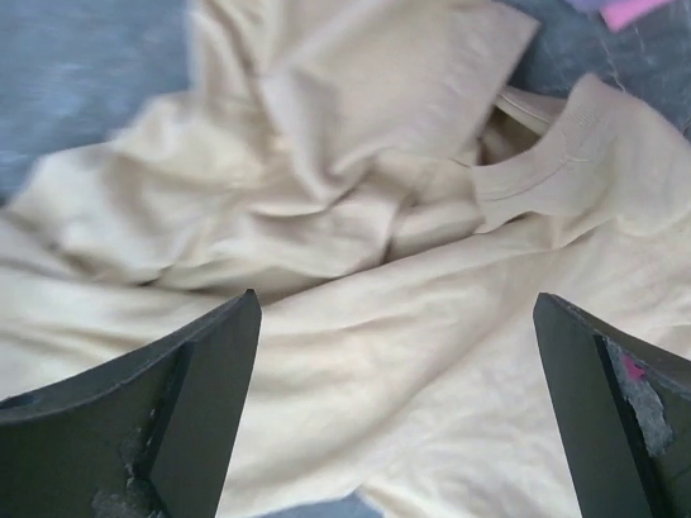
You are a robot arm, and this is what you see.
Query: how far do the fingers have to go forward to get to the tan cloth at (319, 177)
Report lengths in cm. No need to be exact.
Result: 10 cm
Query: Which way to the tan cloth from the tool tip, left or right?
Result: left
